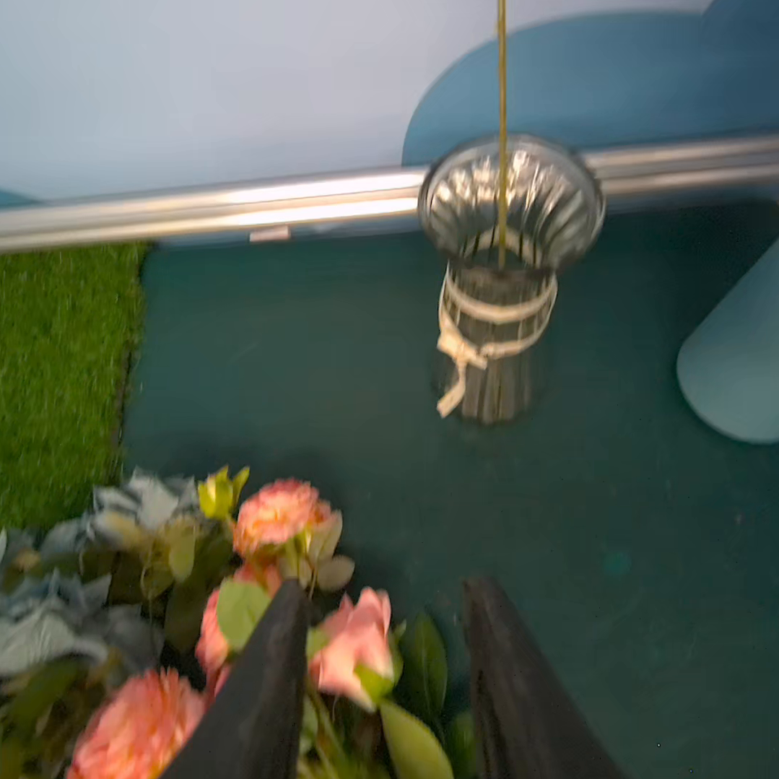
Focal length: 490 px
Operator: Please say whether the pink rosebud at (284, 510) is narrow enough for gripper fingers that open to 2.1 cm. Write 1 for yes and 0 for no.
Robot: 0
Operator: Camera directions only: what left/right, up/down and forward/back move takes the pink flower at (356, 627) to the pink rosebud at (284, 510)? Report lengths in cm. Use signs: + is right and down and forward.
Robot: (-5.5, -6.1, +3.7)
